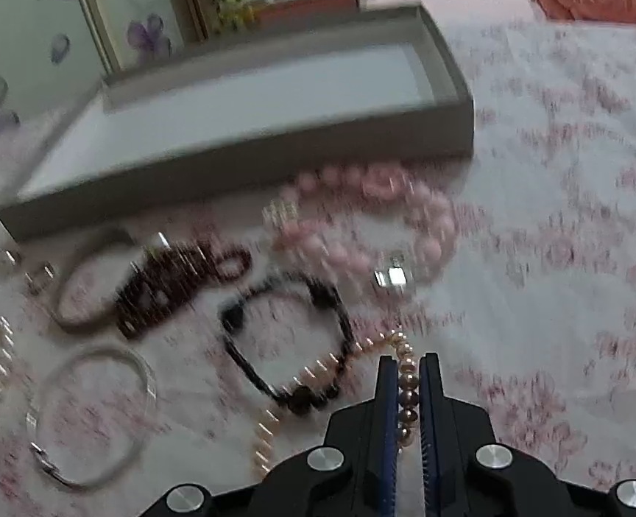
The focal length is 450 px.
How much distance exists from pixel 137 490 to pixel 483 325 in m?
0.144

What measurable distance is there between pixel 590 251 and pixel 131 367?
0.668 feet

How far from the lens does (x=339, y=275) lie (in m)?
0.192

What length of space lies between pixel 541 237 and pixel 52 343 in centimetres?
24.5

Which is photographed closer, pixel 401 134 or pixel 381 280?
pixel 381 280

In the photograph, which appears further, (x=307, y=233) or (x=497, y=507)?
(x=307, y=233)

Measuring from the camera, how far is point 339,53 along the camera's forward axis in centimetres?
36.6

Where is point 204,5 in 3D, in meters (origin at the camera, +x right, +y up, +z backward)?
(-0.625, 1.242, -1.983)

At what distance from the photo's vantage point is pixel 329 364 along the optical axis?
0.514 ft

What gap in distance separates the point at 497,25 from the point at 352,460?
41.9 centimetres

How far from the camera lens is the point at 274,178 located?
0.794ft

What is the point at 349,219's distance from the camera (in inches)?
8.44

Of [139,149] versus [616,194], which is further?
[139,149]

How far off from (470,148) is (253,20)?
2019mm

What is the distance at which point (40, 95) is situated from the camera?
3.756ft

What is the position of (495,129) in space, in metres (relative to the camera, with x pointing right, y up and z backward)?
(0.101, 0.076, -0.241)

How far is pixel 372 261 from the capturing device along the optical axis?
186 millimetres

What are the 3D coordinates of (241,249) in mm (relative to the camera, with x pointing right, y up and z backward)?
(-37, 4, -215)

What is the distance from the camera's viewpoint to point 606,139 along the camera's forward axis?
0.702ft

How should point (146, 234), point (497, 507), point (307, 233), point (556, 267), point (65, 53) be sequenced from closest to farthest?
point (497, 507) < point (556, 267) < point (307, 233) < point (146, 234) < point (65, 53)

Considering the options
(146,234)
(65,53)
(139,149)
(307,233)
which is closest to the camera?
(307,233)

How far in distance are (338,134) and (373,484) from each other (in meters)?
0.181

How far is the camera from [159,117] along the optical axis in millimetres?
362
